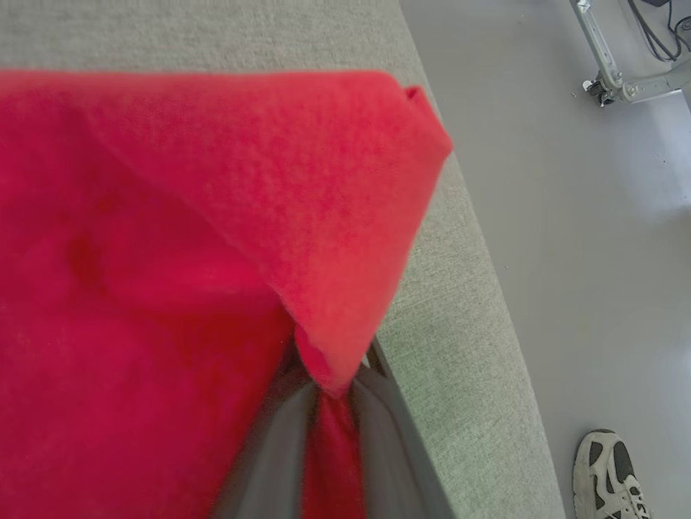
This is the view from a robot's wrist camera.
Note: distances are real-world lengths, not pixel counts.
From the point at (306, 60) to the point at (92, 61) it is 3 inches.
By my estimate, the point at (277, 60) is 6 inches from the camera.
By my estimate, the point at (92, 61) is 5 inches from the camera.
The z-distance from the camera to the point at (306, 60) is 6 inches.
From the viewpoint of this photo, the point at (127, 44) is 5 inches away.
Looking through the camera, the point at (293, 53) is about 6 inches away.
